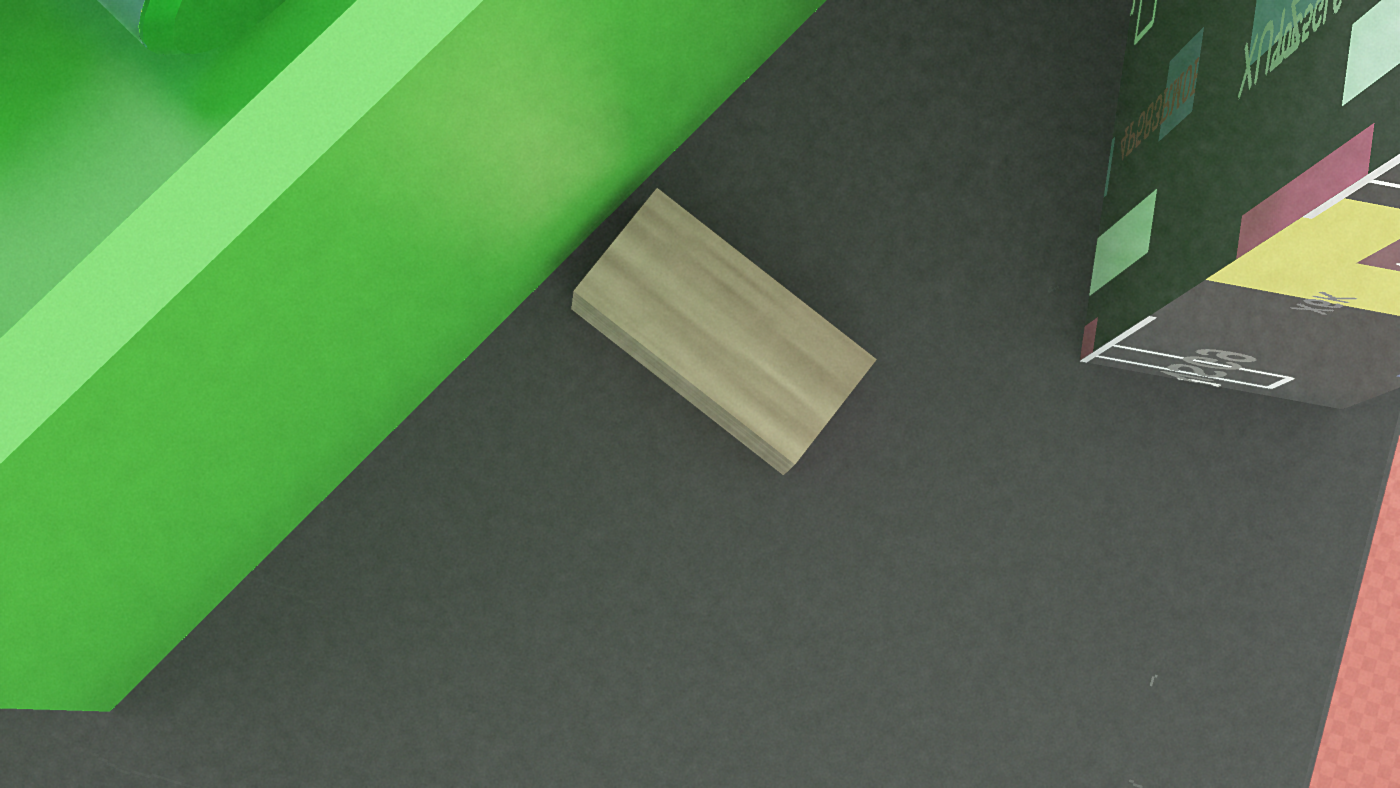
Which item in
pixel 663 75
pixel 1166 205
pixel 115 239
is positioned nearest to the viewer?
pixel 115 239

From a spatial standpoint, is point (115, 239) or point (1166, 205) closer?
point (115, 239)

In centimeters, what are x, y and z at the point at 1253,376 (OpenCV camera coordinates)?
(11.6, -0.4, 47.7)

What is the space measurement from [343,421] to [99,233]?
0.092m

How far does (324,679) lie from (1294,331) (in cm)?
20.6

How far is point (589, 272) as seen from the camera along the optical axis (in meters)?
0.466

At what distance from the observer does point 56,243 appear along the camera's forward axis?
476mm

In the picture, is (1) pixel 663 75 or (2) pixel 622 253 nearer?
(1) pixel 663 75

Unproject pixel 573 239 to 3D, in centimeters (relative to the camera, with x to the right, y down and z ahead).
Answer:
(-2.6, -3.2, 47.4)

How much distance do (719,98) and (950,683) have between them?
0.437 feet

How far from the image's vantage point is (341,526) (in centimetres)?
47.5

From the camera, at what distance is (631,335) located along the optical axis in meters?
0.465

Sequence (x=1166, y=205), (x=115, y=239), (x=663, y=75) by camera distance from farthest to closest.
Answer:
(x=1166, y=205)
(x=663, y=75)
(x=115, y=239)

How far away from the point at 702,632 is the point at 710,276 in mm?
75

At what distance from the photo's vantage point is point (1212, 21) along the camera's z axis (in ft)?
1.410

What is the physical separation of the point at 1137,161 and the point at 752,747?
0.477 feet

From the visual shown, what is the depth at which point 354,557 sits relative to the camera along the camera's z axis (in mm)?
475

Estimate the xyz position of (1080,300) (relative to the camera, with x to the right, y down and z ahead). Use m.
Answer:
(0.083, -0.020, 0.495)

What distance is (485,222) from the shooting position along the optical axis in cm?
37.9

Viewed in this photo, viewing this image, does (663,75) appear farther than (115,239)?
Yes

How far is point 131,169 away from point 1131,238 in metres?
0.209

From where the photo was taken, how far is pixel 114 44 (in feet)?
1.585

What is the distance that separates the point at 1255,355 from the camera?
0.456 m
